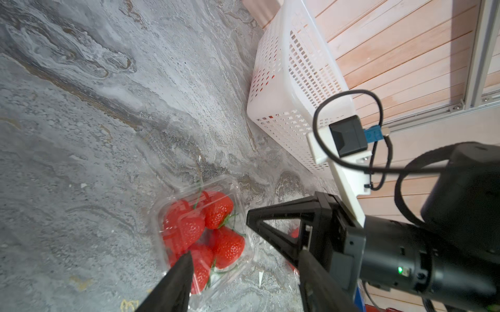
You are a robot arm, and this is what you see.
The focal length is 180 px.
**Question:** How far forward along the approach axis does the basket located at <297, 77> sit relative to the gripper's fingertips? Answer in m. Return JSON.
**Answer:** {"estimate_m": 0.397}

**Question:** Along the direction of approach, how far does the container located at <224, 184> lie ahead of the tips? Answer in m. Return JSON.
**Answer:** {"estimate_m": 0.138}

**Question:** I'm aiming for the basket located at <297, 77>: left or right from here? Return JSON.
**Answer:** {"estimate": "right"}

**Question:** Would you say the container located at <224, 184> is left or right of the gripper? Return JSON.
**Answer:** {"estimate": "left"}

